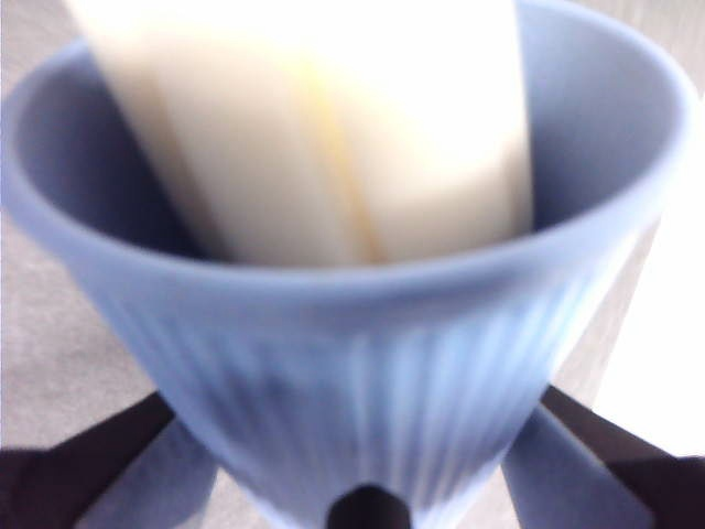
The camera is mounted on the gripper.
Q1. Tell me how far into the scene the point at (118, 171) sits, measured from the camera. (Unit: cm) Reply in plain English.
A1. The point at (118, 171) sits 8.7 centimetres from the camera.

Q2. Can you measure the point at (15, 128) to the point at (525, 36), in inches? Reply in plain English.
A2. A string stretched from the point at (15, 128) to the point at (525, 36) would measure 3.4 inches.

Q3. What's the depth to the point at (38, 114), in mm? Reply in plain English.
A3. In this image, the depth of the point at (38, 114) is roughly 72 millimetres.

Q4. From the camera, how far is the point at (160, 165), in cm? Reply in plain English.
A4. Along the camera's viewing axis, the point at (160, 165) is 9.3 centimetres out.

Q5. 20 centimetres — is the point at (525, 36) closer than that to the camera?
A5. Yes

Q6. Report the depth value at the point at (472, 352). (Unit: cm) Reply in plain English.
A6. Seen from the camera, the point at (472, 352) lies at a depth of 6.1 centimetres.

